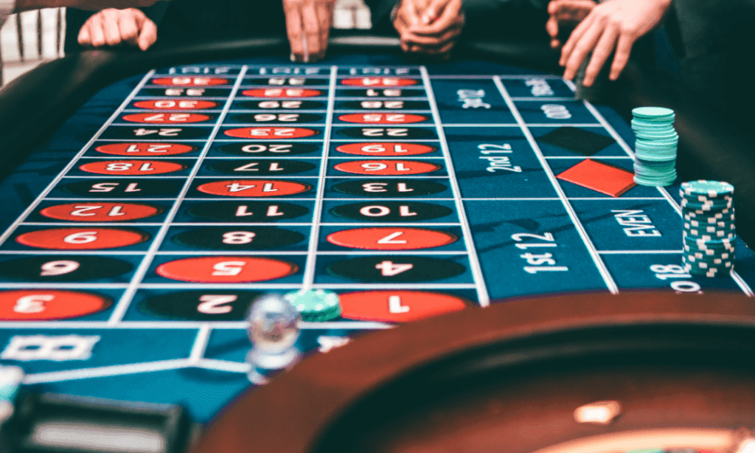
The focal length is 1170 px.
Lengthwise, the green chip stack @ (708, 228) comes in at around 2.7 inches.
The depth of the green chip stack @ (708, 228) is 33.3 inches.
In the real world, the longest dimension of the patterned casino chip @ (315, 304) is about 1.5 inches.
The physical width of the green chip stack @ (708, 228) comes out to 1.4 inches.
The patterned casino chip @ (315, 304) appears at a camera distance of 30.4 inches.
